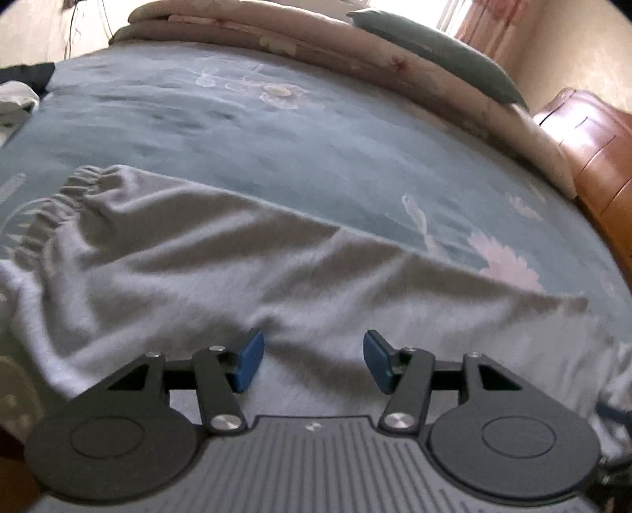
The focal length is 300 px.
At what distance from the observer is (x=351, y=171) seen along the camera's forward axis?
0.31 metres

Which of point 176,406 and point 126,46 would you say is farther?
point 126,46

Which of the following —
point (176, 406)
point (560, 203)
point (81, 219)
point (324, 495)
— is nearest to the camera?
point (324, 495)

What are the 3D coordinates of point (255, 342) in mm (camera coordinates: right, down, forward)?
(-25, 33, 122)

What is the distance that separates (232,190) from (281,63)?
620mm

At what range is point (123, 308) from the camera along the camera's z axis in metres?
0.14

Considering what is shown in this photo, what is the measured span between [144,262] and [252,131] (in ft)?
0.72

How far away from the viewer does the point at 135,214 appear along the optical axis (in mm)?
164

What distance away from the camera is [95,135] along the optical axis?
0.24 m

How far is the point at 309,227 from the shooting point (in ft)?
0.70

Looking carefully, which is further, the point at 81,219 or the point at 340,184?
the point at 340,184

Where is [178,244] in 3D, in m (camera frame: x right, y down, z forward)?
(-0.085, -0.014, 0.174)

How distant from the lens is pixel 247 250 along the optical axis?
19.0 cm

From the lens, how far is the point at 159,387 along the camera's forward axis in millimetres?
71

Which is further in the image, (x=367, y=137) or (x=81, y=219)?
(x=367, y=137)

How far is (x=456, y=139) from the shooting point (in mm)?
637

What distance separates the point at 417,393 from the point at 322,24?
3.247ft

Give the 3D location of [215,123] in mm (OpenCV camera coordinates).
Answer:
(-116, -170, 309)

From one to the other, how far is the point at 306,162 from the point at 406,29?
83.9cm

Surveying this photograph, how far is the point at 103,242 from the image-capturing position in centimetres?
15.1

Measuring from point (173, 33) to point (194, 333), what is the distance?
104.5 centimetres

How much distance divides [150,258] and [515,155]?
1.15 meters

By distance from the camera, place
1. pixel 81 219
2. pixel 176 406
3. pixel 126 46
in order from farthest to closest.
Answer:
1. pixel 126 46
2. pixel 81 219
3. pixel 176 406
